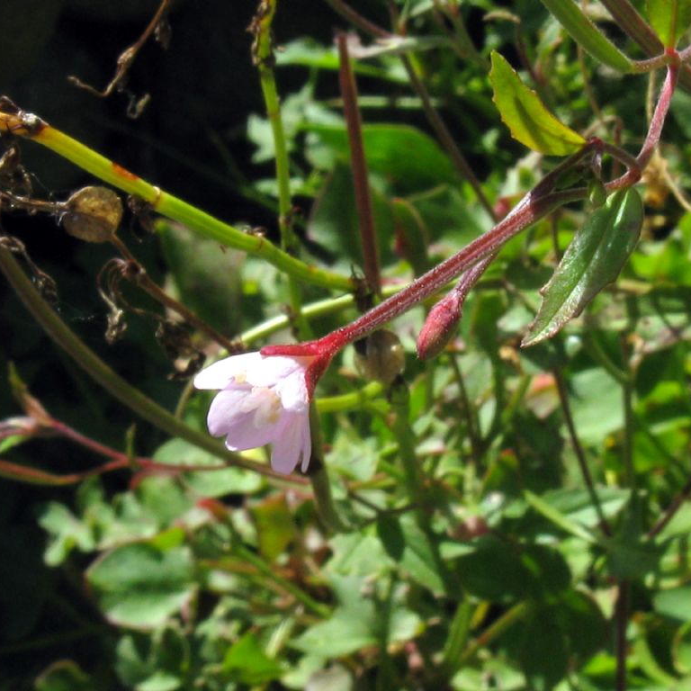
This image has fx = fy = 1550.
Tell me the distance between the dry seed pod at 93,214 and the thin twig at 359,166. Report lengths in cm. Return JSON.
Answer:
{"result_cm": 3.9}
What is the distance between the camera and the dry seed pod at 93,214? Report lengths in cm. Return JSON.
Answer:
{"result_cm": 13.3}
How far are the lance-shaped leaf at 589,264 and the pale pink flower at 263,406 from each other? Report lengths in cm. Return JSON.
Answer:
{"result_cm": 2.9}
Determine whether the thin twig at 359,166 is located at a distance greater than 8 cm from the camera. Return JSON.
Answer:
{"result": true}
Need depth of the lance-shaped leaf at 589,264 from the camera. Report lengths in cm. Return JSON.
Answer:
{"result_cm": 12.3}
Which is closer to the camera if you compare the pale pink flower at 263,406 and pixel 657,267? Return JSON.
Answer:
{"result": "pale pink flower at 263,406"}
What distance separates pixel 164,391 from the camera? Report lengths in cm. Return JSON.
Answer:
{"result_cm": 20.4}
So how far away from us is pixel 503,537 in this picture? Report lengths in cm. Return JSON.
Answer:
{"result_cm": 18.4}
